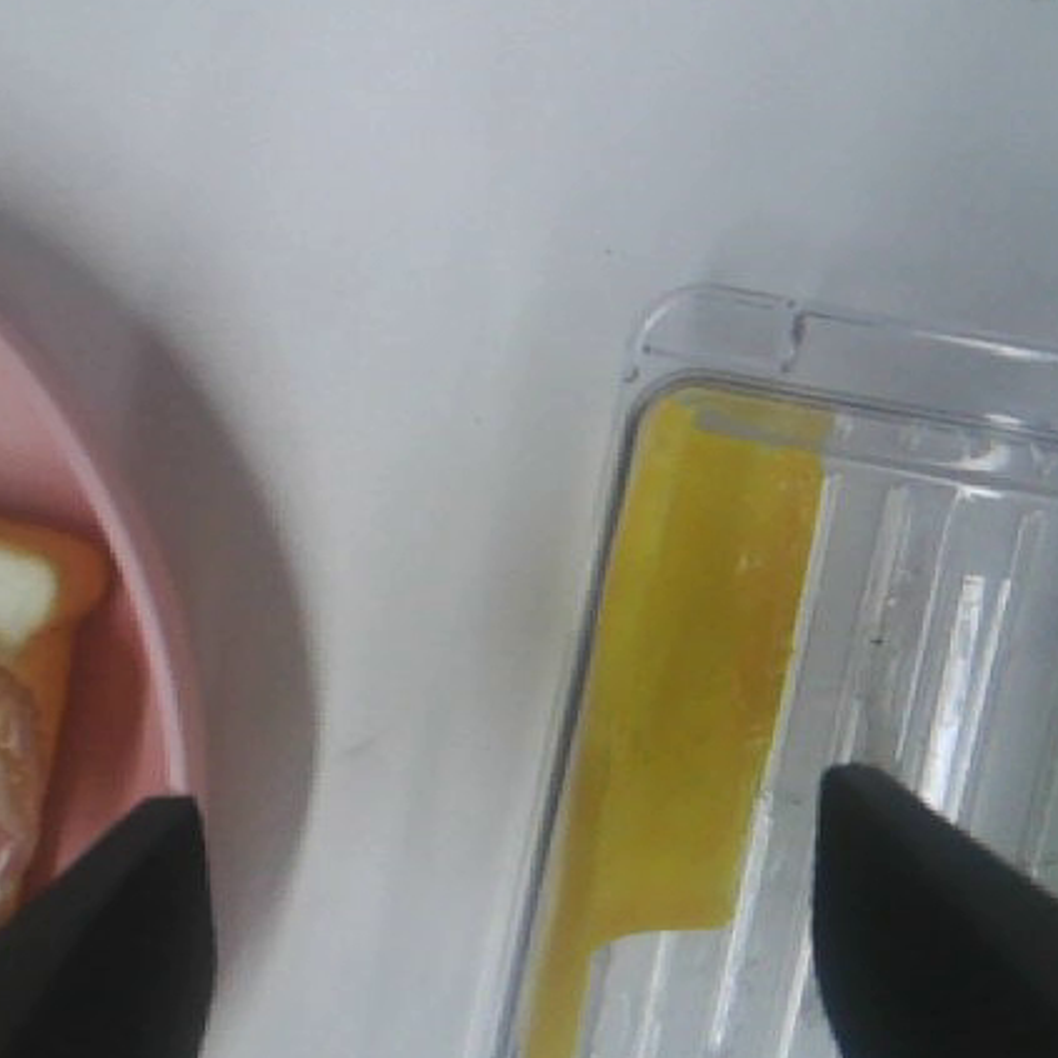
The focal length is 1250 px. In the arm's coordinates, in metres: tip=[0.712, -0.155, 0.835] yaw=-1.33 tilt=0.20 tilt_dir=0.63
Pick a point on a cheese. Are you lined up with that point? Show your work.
Cheese: at (684, 691)
Going straight down, the gripper lands at: (521, 628)
Gap right in the image ≈ 0.026 m
Gap up in the image ≈ -0.007 m
Image right, in the arm's axes = (cos(yaw), sin(yaw)) = (cos(-1.33), sin(-1.33)) = (0.238, -0.971)
Image up, in the arm's axes = (-sin(yaw), cos(yaw)) = (0.971, 0.238)
Move = gap right × image right + gap up × image up = 0.026 × (0.238, -0.971) + (-0.007) × (0.971, 0.238) = (-0.001, -0.027) m
Goal = tip + move = (0.712, -0.155) + (-0.001, -0.027) = (0.711, -0.182) m
Distance to move = √((-0.001)² + (-0.027)²) = 0.027 m
Lined up (within 0.02 m)? 0.027 ≥ 0.02, so no
